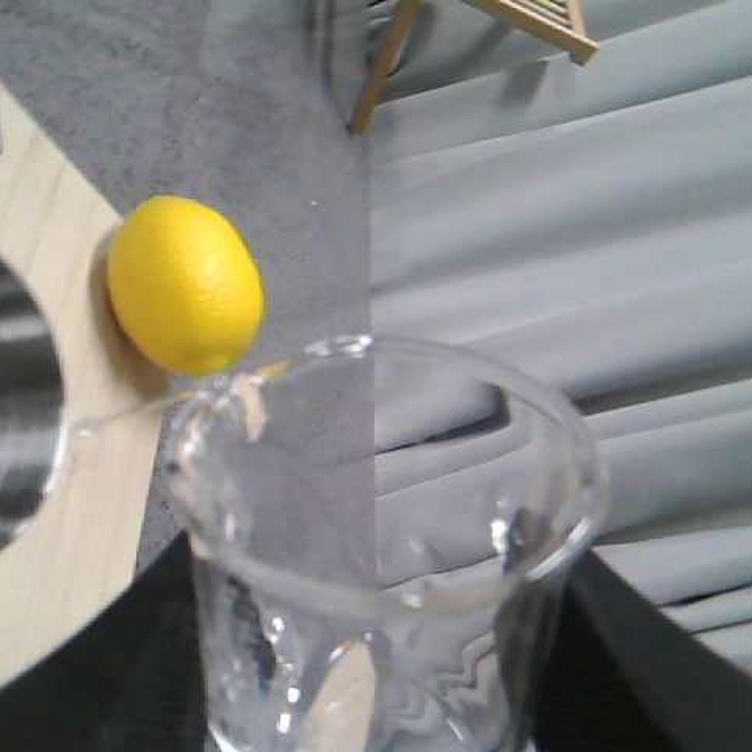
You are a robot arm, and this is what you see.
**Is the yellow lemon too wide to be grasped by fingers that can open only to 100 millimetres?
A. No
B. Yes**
A

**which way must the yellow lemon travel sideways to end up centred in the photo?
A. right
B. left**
A

